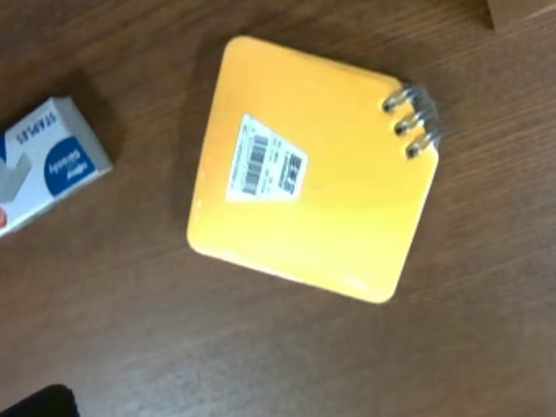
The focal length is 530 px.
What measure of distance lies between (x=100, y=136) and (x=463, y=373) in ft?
0.562

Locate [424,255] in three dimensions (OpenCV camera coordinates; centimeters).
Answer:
(5.7, 1.8, 19.9)

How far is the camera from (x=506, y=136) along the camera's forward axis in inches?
7.25

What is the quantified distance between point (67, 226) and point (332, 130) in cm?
11.7

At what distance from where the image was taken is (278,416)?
0.741 ft

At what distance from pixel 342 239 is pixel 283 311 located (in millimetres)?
45

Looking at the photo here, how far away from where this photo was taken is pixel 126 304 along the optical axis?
0.227 metres

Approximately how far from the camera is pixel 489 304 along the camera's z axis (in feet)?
0.651

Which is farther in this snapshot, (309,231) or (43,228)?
(43,228)

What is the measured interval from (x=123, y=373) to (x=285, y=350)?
0.072 meters

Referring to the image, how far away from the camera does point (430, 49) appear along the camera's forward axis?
0.183 metres

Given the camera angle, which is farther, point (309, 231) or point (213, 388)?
point (213, 388)

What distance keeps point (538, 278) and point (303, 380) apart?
103mm

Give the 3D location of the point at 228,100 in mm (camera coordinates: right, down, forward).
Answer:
(-16, -37, 186)

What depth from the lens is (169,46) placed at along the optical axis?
20.0cm

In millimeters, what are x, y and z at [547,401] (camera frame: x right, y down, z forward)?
(110, 79, 203)

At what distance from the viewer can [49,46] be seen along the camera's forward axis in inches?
8.22

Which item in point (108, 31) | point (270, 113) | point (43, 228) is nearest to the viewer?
point (270, 113)

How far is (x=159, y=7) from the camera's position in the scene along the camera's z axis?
19.8 cm

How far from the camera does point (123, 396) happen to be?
237mm

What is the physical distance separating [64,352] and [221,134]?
124mm

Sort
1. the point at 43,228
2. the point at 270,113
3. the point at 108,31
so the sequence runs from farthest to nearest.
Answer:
the point at 43,228, the point at 108,31, the point at 270,113

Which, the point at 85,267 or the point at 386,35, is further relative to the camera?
the point at 85,267
